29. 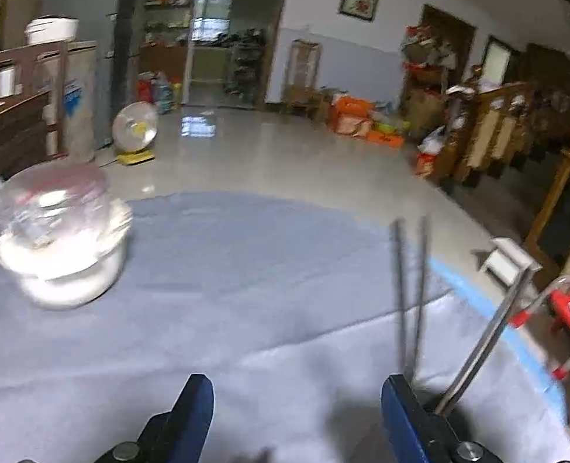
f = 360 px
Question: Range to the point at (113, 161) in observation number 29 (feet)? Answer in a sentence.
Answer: I'd say 8.0 feet.

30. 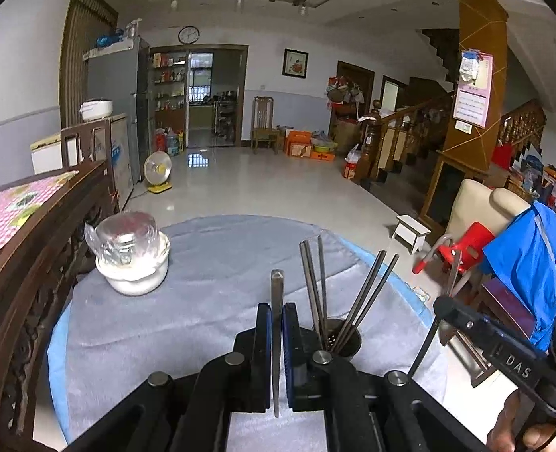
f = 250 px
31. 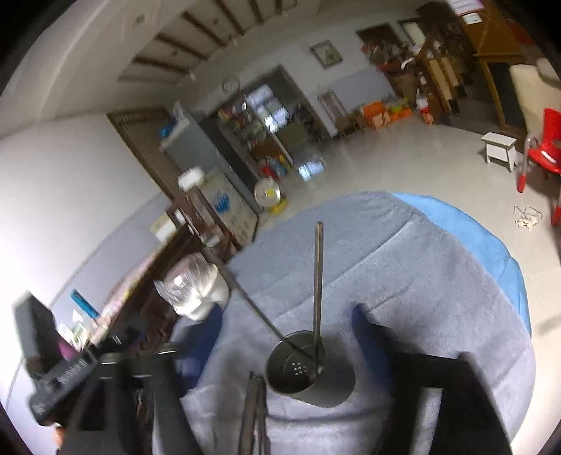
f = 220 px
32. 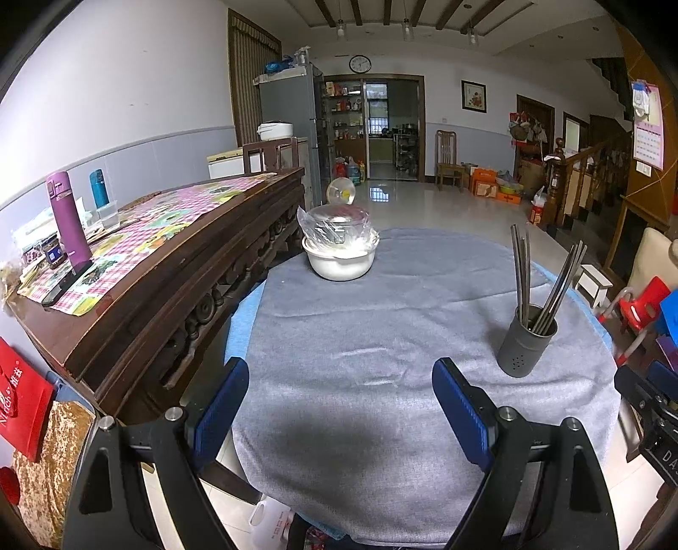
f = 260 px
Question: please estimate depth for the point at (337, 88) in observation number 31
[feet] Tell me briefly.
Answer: About 11.1 feet from the camera.

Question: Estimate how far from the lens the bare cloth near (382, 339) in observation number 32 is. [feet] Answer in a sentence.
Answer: That's 1.5 feet.

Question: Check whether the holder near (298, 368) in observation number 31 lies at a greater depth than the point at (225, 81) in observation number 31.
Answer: No.

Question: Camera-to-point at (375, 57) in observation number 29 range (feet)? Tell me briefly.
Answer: About 14.3 feet.

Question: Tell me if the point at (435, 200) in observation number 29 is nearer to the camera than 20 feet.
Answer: Yes.

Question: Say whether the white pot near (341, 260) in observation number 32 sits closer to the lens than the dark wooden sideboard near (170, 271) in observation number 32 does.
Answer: No.

